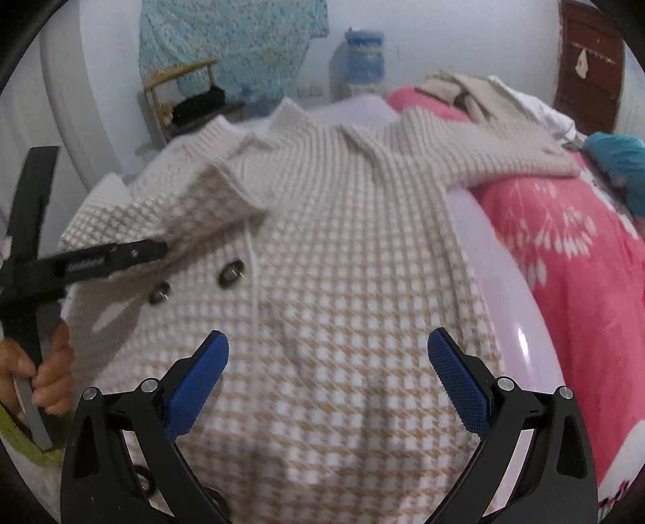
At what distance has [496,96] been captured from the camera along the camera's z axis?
34.0 cm

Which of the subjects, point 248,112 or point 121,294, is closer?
point 121,294

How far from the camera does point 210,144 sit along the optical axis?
0.38m

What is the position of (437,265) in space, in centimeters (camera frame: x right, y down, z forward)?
(8.8, -0.3, 19.0)

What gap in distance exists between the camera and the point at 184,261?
0.20m

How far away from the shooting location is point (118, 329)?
16.2cm

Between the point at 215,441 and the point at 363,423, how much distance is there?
3.49 inches

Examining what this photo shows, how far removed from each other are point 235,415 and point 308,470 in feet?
0.17

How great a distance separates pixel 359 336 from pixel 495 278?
12.9 centimetres

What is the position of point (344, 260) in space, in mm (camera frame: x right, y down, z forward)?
(13, -7, 201)

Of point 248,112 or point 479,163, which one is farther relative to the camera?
point 248,112

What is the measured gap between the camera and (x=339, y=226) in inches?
8.82

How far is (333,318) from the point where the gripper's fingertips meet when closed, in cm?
3.7

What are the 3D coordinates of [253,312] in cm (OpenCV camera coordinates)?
(-5.2, 3.1, 16.7)

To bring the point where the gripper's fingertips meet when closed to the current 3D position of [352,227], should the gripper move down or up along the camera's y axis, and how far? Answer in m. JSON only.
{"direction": "up", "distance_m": 0.073}

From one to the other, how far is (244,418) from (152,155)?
1830 millimetres

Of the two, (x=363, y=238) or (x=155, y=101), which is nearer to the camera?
(x=363, y=238)

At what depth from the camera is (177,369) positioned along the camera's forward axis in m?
0.07

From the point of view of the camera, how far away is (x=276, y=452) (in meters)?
0.11

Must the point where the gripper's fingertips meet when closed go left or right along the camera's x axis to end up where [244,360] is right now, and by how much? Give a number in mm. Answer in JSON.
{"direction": "left", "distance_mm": 53}

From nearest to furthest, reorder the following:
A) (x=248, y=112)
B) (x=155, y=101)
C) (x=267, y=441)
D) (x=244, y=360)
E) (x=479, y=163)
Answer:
(x=267, y=441) < (x=244, y=360) < (x=479, y=163) < (x=155, y=101) < (x=248, y=112)

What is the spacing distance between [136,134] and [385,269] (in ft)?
6.10

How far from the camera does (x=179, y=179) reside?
1.054 ft

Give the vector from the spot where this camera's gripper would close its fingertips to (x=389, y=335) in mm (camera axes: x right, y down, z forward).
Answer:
(40, 9, 32)

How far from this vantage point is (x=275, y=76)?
1.28 m

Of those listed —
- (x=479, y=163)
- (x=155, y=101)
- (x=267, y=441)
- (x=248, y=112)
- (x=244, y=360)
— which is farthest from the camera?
(x=248, y=112)

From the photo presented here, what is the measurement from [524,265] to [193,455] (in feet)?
1.01
